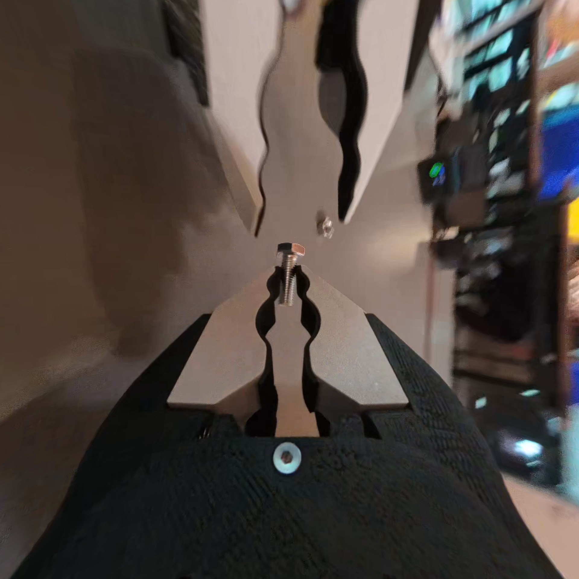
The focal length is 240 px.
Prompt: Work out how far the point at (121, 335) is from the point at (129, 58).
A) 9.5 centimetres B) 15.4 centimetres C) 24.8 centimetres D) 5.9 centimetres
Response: B) 15.4 centimetres

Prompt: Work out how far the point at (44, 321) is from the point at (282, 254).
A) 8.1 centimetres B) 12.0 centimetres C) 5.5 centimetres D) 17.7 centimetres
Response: B) 12.0 centimetres

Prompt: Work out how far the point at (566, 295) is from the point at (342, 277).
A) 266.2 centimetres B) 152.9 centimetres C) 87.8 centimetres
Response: B) 152.9 centimetres

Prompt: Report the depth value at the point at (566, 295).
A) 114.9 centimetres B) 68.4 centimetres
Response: A) 114.9 centimetres

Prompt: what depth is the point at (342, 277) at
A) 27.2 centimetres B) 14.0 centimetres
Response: A) 27.2 centimetres

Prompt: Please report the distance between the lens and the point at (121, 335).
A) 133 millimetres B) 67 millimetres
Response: A) 133 millimetres

